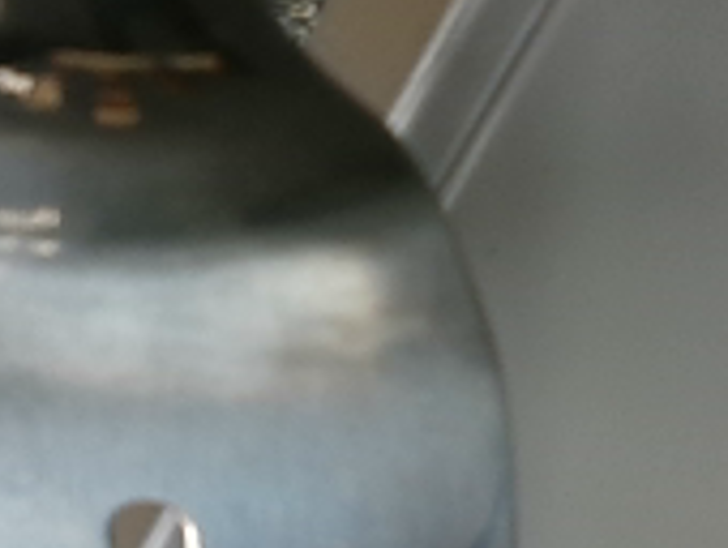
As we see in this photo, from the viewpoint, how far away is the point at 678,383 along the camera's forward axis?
167mm

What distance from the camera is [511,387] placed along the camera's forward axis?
6.42 inches

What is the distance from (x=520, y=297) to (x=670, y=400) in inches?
1.04

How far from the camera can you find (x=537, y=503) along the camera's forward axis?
172 millimetres

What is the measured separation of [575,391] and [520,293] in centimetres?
1.7

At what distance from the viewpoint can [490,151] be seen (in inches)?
5.84

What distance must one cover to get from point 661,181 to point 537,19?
0.026m

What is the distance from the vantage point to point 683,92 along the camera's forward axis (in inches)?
5.89

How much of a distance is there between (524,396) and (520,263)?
0.019 m

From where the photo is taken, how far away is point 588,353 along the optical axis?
163 mm

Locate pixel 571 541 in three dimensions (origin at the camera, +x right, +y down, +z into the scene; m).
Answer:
(0.027, 0.035, 0.175)

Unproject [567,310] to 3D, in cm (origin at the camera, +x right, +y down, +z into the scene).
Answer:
(2.5, 0.4, 16.0)

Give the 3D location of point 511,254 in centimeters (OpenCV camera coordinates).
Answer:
(1.7, -0.2, 15.5)

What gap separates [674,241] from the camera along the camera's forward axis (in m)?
0.158

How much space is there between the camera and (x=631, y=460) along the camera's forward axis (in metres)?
0.171

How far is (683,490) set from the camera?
0.175 meters
